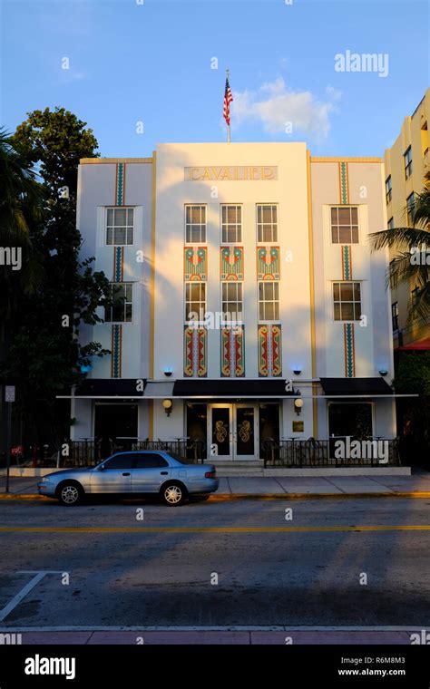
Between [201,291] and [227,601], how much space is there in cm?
1667

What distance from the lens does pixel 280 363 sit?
72.4 feet

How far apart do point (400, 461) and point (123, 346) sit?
458 inches

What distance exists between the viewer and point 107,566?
859cm

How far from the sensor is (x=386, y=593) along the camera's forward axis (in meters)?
7.20

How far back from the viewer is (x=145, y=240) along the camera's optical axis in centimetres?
2288

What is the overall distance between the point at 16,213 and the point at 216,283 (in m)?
8.27

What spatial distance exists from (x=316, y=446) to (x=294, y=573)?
508 inches

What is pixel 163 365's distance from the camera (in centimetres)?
2208

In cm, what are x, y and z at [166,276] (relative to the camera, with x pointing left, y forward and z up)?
(198, 2267, 279)

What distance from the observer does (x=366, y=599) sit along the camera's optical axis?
6.96m

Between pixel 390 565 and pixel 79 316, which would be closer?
pixel 390 565

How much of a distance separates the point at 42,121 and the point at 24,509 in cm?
2100

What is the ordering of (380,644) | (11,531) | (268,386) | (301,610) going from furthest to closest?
1. (268,386)
2. (11,531)
3. (301,610)
4. (380,644)

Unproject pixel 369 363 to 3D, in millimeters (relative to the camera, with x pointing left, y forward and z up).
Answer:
(-6138, 22078, -738)

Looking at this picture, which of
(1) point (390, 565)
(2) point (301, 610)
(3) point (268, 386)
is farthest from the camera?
(3) point (268, 386)

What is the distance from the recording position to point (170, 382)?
2192 cm

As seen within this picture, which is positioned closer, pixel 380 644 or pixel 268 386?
pixel 380 644

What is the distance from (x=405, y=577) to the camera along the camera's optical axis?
7836 mm

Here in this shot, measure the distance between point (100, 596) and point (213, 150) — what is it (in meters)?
19.6

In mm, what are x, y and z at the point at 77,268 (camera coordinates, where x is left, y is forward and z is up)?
(5447, 22047, 3002)

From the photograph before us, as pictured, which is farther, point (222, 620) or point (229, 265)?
point (229, 265)

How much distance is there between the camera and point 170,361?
2209 cm
